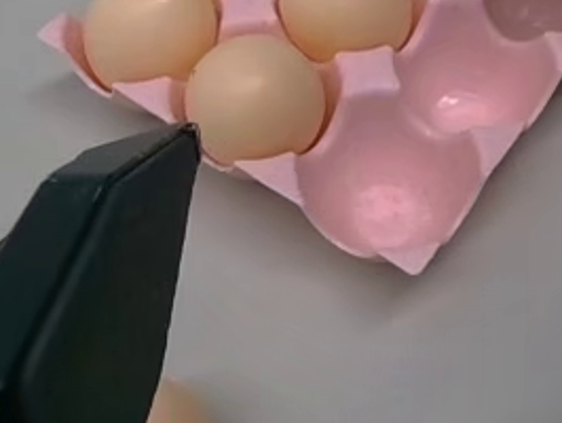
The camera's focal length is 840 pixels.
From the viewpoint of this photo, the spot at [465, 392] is 20.8cm away.
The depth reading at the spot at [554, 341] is 21.4cm.
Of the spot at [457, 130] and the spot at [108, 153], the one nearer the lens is the spot at [108, 153].
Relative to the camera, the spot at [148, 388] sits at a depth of 9.1cm.
